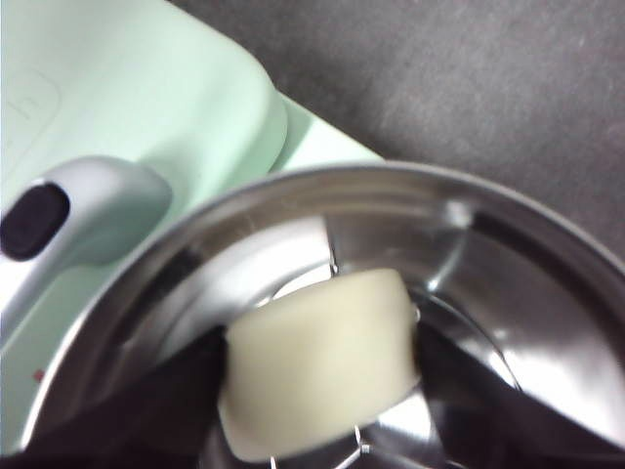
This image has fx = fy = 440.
The steel pot at 517,284 sits 0.106 m from the camera.
Between the spot at 5,132 and the smooth cream bun at 318,357, the one that lies farther from the camera is the spot at 5,132.
The spot at 417,416 lies at roughly 0.156 m from the camera.
Measured from the camera, the spot at 32,324 is 0.147 m away.
Relative to the camera, the spot at 57,384 sits at a depth of 0.099 m.
The camera's distance to the spot at 32,166 comes out to 0.162 m.
Of the spot at 152,97 and the spot at 268,219, the one in front from the camera's view is the spot at 268,219.
